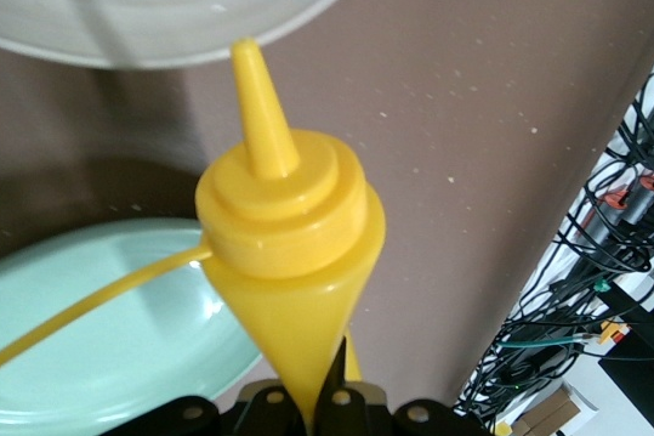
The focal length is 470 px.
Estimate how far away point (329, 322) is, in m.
0.110
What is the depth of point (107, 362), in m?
0.286
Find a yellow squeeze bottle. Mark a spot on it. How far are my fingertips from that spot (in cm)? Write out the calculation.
Where the fingertips would meet: at (322, 362), depth ≈ 16.4 cm
Yellow squeeze bottle: at (290, 213), depth ≈ 10.0 cm
Ahead = object depth − fingertip depth = 10.0 − 16.4 = -6.4 cm
Right of the fingertips ≈ -0.3 cm
Down from the fingertips ≈ -5.5 cm
Distance = √(ahead² + right² + down²) = √((-6.4)² + (-0.3)² + (-5.5)²) = 8.4 cm
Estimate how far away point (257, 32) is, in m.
0.178
